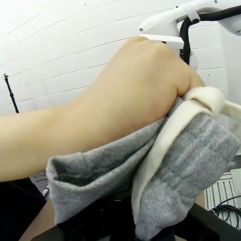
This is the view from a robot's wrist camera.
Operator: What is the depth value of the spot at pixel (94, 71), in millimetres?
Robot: 1792mm
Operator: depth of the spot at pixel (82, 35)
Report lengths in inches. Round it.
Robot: 65in
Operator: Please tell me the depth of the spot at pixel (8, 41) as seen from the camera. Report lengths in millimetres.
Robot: 1864mm
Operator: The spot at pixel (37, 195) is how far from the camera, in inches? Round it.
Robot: 26in
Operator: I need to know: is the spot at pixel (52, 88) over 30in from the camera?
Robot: yep
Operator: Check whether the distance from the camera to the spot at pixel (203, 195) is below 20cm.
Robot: nope
